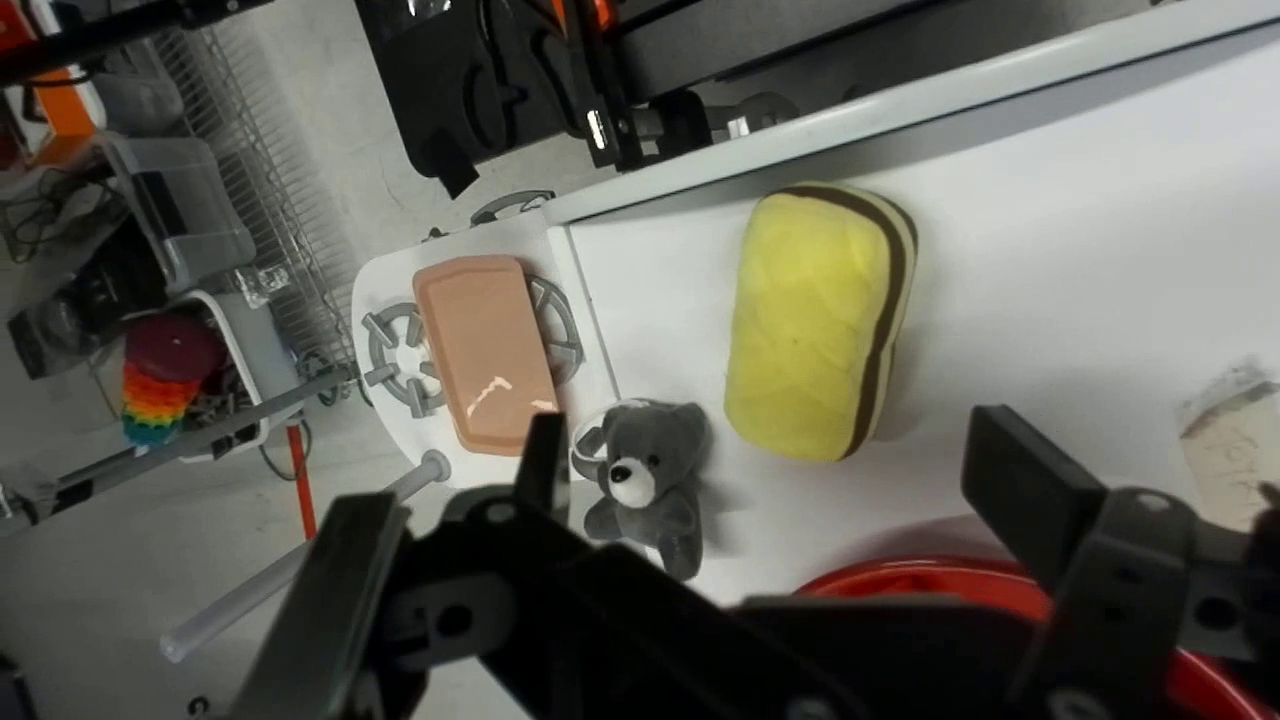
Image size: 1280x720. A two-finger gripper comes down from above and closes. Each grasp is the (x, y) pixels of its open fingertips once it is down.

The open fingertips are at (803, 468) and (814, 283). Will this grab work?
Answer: No

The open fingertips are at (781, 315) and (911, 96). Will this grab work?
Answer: No

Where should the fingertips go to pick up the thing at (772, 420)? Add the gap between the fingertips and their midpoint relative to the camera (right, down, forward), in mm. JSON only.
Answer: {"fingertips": [[720, 295], [939, 337]], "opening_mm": 72, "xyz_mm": [61, -14, 240]}

